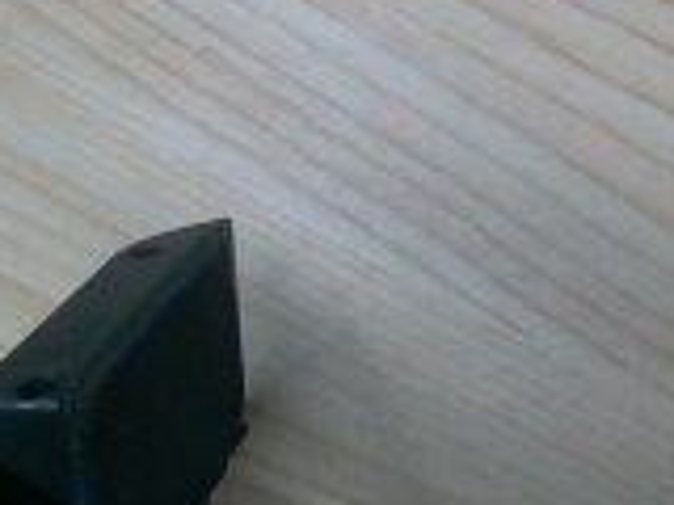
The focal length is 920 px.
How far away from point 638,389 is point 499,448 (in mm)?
18

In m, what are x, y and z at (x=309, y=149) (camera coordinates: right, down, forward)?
(-0.003, -0.014, 0.124)

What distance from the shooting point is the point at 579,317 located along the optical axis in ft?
0.353

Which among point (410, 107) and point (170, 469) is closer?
point (170, 469)

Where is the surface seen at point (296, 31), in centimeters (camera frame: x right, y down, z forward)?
(-0.5, -3.2, 13.4)

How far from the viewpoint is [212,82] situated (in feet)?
0.431

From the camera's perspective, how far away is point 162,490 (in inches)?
2.97

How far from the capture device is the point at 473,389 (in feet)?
0.345

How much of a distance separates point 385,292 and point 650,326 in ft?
0.106

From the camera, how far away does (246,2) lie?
0.452 ft

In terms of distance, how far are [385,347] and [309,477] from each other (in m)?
0.017

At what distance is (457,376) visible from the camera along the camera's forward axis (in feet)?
0.349

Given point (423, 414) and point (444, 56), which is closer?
point (423, 414)

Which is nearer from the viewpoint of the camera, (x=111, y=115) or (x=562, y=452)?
(x=562, y=452)

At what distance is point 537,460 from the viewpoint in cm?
10.0

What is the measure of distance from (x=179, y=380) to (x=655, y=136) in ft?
0.238

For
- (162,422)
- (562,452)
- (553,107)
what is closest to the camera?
(162,422)

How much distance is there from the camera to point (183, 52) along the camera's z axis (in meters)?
0.134

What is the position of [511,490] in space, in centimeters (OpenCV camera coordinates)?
(1.9, 2.6, 9.9)

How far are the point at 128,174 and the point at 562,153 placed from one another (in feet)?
0.188

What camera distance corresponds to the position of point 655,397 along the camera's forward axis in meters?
0.102

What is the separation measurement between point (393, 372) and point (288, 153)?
0.034m

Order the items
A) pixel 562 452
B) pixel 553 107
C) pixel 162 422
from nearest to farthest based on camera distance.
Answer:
pixel 162 422
pixel 562 452
pixel 553 107
